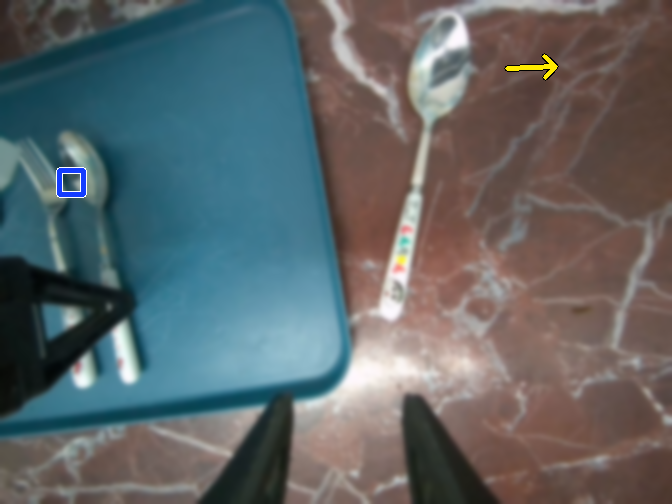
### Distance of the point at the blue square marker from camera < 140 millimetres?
no

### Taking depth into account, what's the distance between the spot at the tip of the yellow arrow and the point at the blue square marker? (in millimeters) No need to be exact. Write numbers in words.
three hundred fifty-nine millimetres

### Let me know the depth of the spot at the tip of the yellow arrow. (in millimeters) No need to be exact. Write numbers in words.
one hundred seventy-five millimetres

